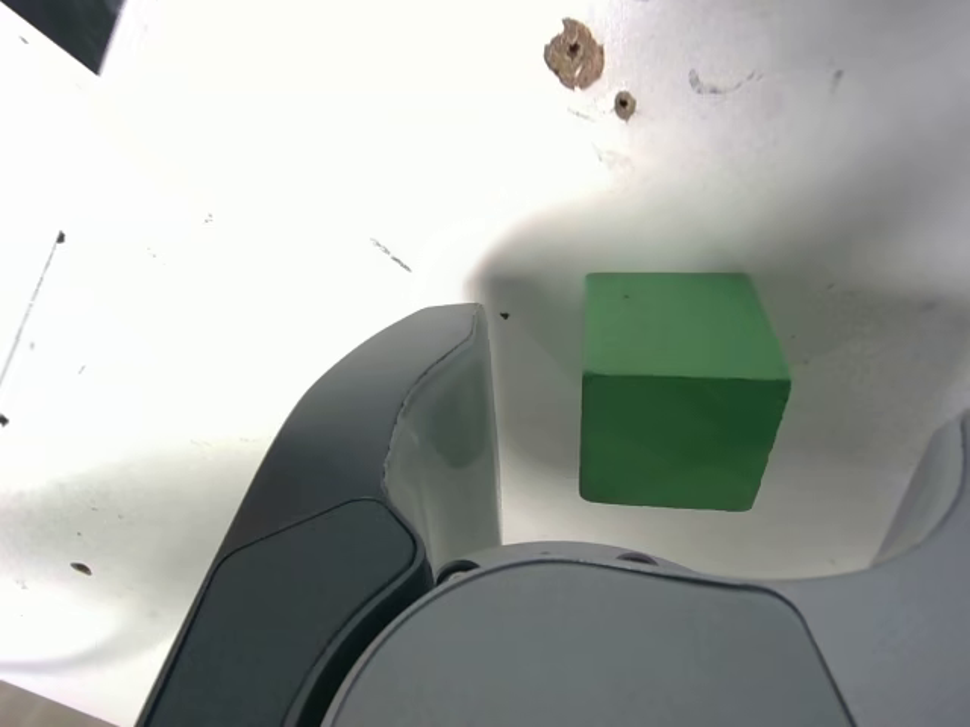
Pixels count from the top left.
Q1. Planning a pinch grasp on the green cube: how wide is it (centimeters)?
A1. 3.9

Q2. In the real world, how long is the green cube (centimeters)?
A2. 5.5

